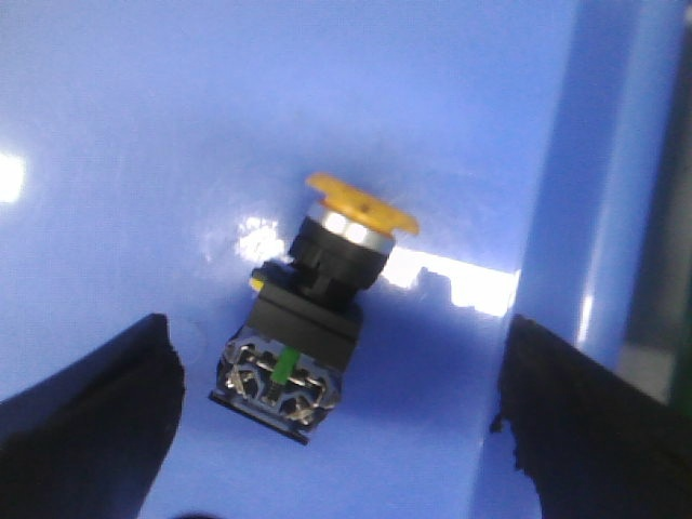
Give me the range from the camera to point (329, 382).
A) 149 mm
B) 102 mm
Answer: A
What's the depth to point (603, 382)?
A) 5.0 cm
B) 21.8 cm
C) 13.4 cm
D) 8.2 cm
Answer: D
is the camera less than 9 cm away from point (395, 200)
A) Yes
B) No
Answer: B
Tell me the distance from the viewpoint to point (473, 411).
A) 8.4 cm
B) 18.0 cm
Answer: B
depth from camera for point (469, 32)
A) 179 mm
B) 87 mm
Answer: A
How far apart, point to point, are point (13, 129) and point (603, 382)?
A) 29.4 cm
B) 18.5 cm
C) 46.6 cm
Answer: B
